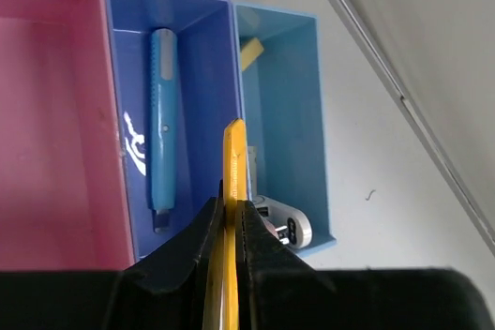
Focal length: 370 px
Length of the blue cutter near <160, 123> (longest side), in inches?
About 5.5 inches
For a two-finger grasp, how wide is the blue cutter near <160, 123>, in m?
About 0.018 metres
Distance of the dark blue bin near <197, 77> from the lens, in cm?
About 25.0 centimetres
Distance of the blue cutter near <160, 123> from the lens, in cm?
About 25.2 centimetres
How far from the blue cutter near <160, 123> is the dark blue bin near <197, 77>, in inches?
About 1.6 inches
